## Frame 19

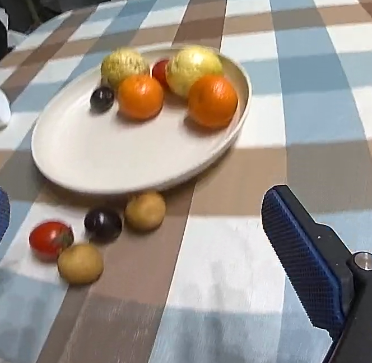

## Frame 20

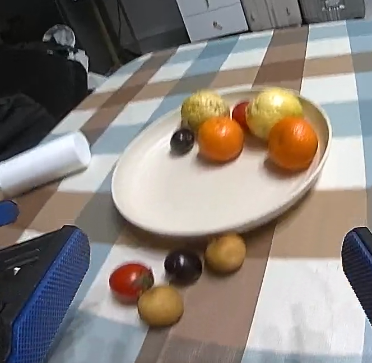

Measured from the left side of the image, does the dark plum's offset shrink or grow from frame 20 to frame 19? Shrink
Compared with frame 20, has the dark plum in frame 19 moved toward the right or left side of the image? Left
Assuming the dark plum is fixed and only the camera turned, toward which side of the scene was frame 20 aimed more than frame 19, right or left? Left
